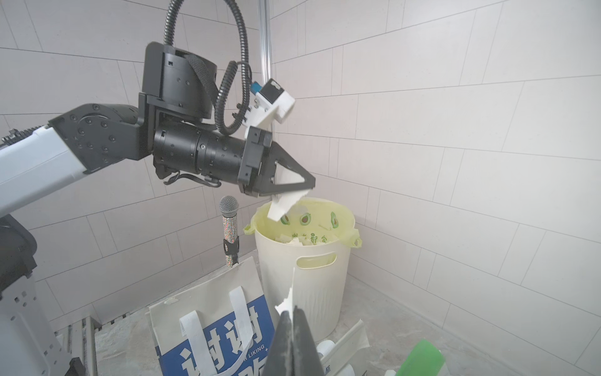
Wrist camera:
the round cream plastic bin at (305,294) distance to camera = 19 inches
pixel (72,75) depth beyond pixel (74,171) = 11 inches
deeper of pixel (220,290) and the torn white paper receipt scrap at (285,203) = pixel (220,290)
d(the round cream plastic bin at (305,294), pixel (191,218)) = 21 inches
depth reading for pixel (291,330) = 3 inches
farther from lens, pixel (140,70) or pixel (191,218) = pixel (191,218)
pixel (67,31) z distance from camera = 20 inches
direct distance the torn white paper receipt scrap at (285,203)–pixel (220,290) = 8 inches
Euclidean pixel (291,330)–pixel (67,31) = 31 inches
